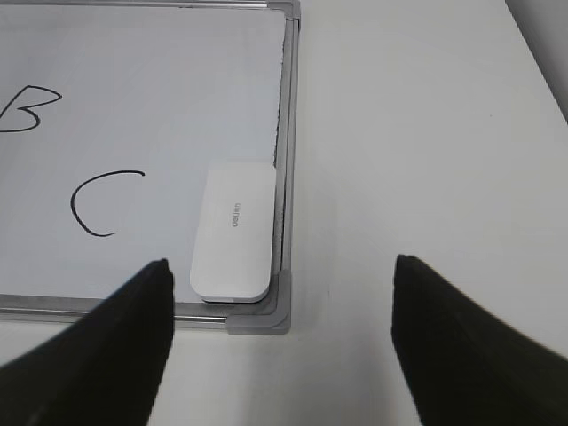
the eraser left/right from fingers: left 0.04 meters
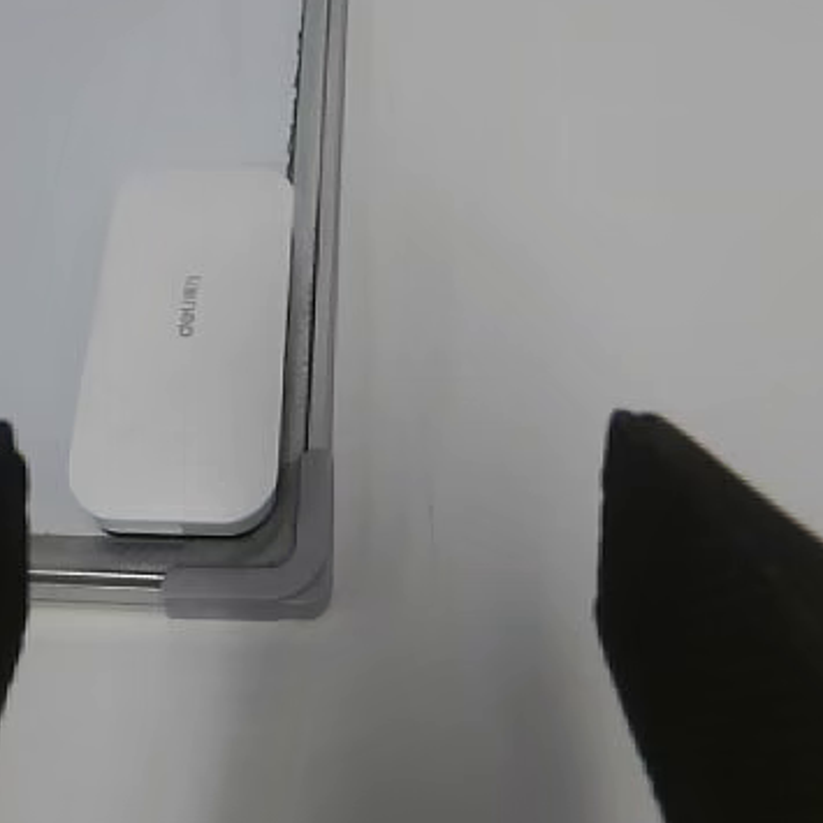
the eraser @ (x=181, y=353) left/right from fingers: left 0.04 meters
